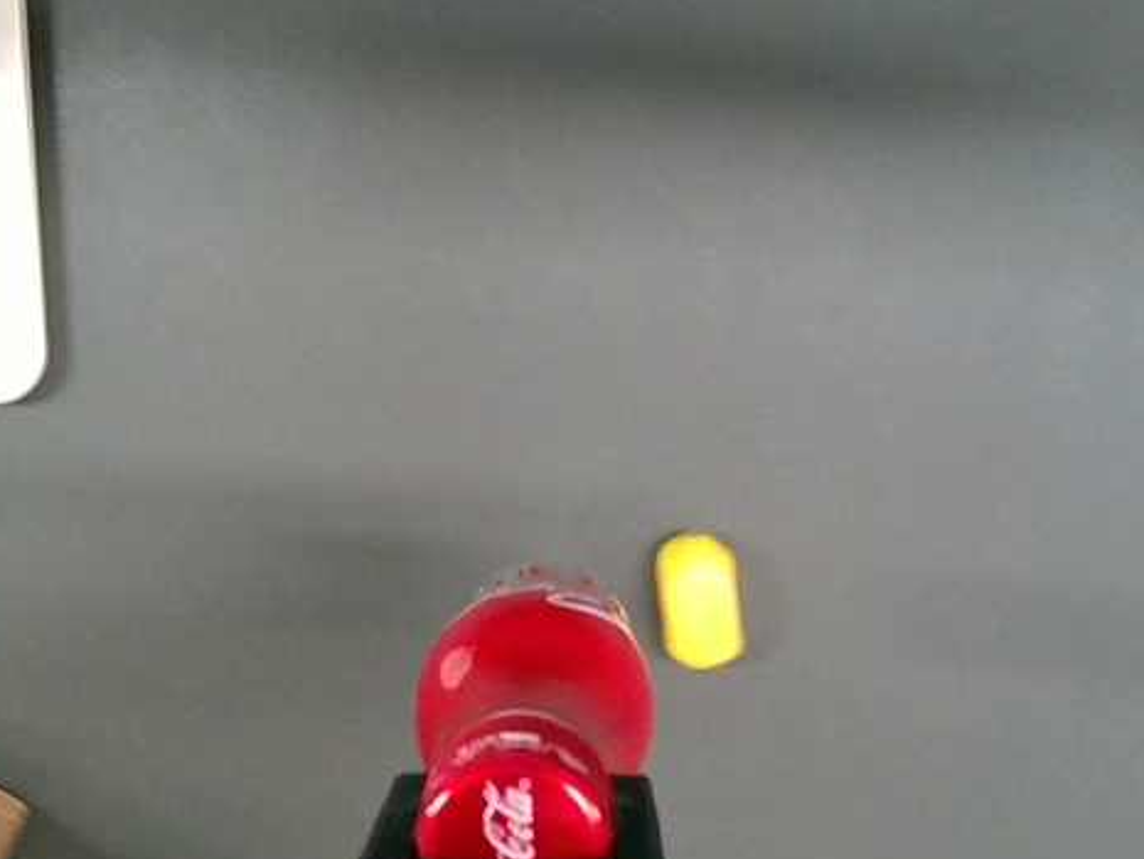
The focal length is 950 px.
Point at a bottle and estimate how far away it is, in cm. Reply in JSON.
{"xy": [535, 687], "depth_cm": 16.4}
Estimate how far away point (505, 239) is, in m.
0.54
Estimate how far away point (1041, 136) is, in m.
0.51
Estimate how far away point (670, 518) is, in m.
0.57
